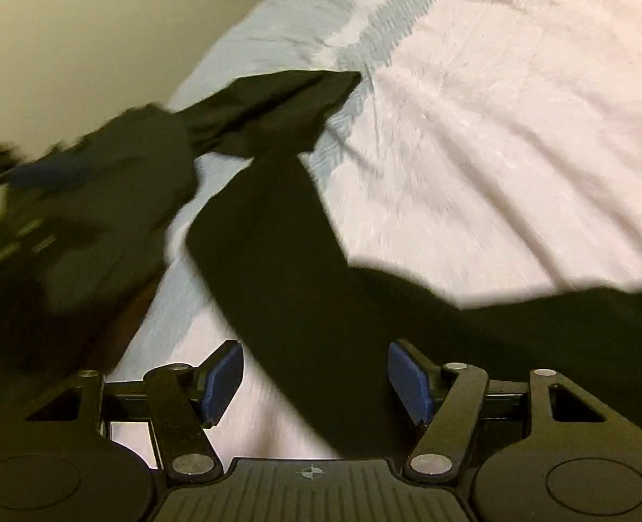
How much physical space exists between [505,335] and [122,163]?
12.48 inches

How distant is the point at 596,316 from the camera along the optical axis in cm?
15.7

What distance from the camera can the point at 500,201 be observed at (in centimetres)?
21.2

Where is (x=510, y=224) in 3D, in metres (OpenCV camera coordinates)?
(0.103, -0.019, 0.201)

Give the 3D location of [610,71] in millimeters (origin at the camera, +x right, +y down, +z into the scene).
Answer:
(215, -139, 217)

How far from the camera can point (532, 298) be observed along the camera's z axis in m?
0.178

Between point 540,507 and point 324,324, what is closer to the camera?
point 540,507

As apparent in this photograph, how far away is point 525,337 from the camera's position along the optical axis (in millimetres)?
169

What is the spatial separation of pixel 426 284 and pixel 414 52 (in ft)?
0.734

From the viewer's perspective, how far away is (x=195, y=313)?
10.35 inches

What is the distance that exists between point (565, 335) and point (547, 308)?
1.6cm

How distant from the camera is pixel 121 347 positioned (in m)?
0.281

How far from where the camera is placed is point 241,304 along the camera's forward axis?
0.249 metres

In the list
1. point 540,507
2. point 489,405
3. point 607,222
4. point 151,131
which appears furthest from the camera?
point 151,131

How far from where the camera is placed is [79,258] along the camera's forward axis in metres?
0.269

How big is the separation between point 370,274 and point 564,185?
125 mm

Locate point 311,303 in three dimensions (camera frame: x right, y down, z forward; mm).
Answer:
(-5, 24, 230)

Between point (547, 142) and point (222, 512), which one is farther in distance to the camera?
point (547, 142)

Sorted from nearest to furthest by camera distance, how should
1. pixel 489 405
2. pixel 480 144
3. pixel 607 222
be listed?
pixel 489 405, pixel 607 222, pixel 480 144

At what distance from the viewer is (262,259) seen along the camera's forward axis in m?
0.260

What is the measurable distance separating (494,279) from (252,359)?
14.0 centimetres

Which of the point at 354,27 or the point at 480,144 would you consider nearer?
the point at 480,144

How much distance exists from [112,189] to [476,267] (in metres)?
0.280
